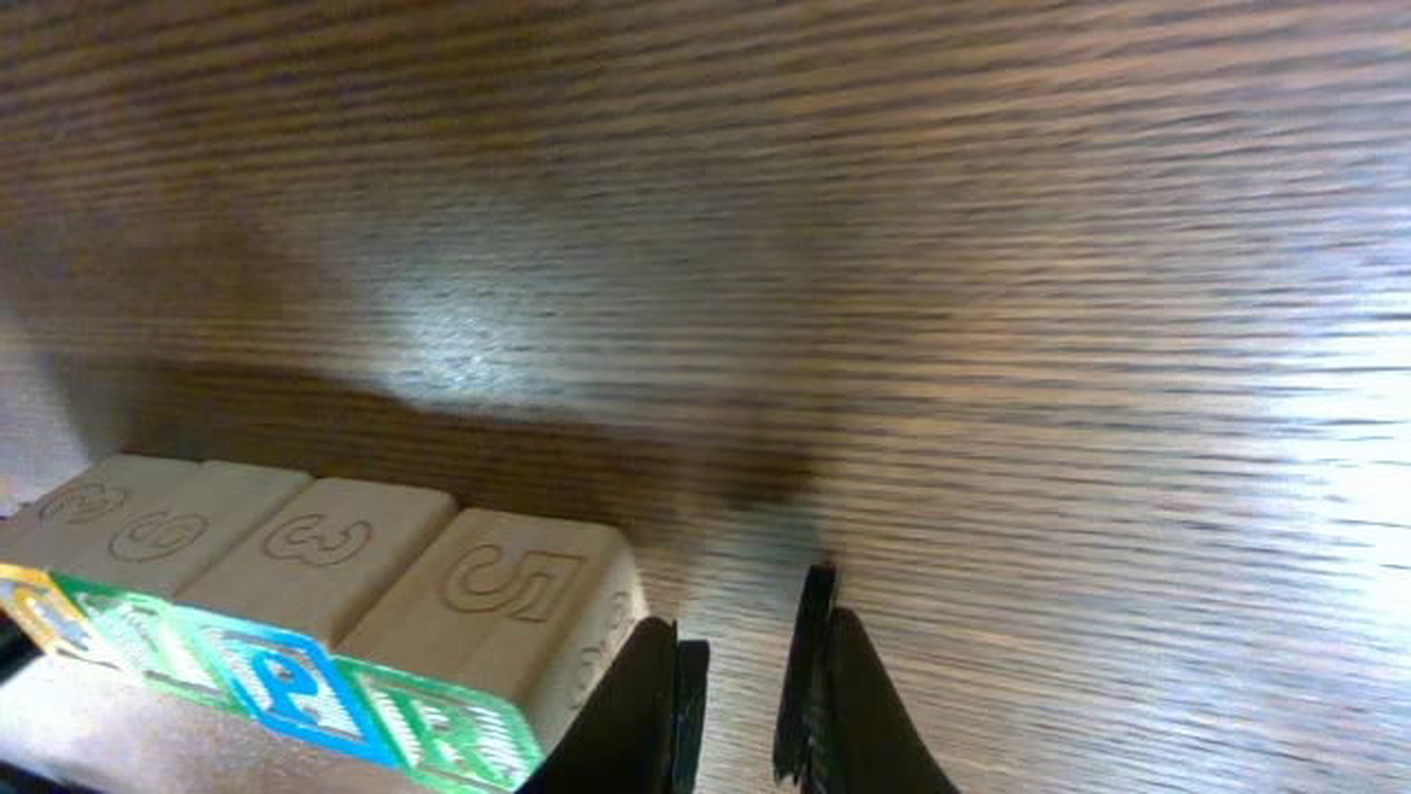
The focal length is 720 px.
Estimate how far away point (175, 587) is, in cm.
10.6
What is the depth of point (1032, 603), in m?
0.09
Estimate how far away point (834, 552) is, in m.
0.10
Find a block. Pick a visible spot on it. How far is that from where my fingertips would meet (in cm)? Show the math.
Where the fingertips would meet: at (697, 657), depth ≈ 9.5 cm
Block: at (477, 653), depth ≈ 9.0 cm
Ahead = object depth − fingertip depth = 9.0 − 9.5 = -0.5 cm
Right of the fingertips ≈ -2.8 cm
Down from the fingertips ≈ -0.2 cm
Total distance = √(ahead² + right² + down²) = √((-0.5)² + (-2.8)² + (-0.2)²) = 2.9 cm
